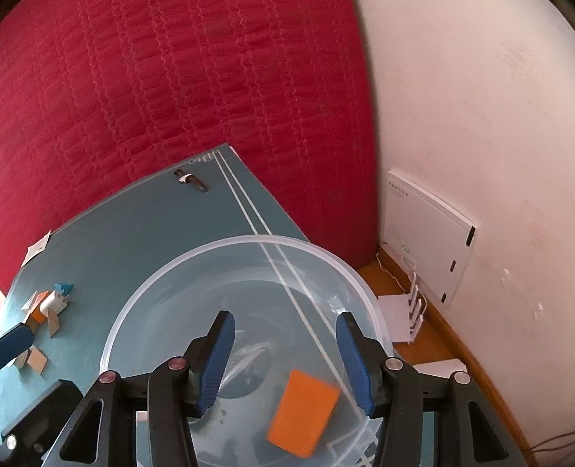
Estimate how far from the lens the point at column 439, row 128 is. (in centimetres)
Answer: Somewhere near 53.2 cm.
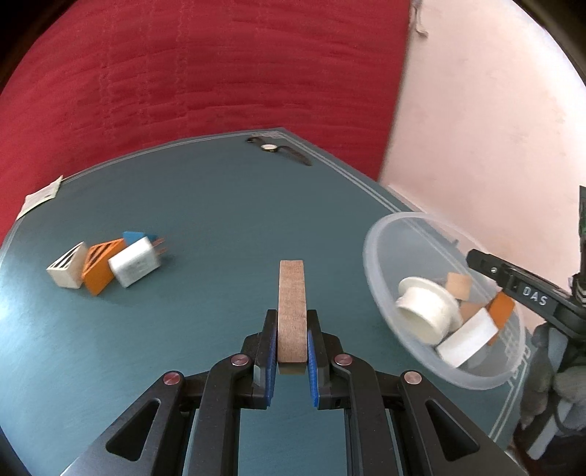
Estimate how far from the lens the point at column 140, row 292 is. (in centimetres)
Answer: Somewhere near 17.1 cm.
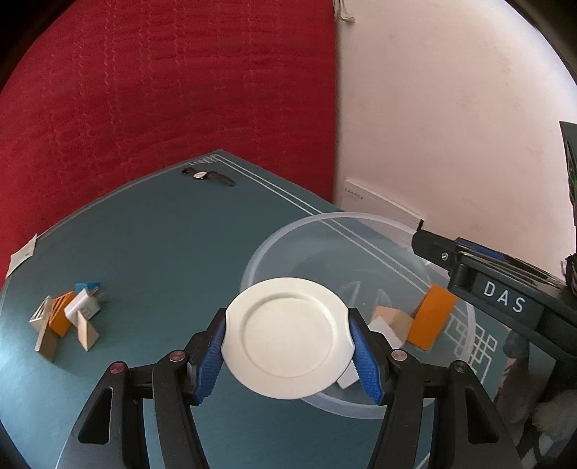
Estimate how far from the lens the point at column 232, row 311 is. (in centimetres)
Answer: Somewhere near 10.9 cm.
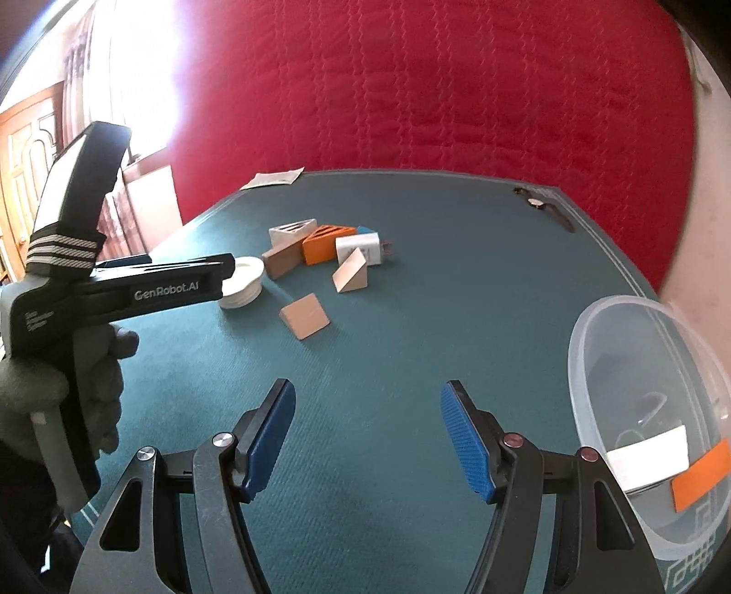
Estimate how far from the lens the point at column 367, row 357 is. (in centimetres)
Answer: Somewhere near 19.7 cm.
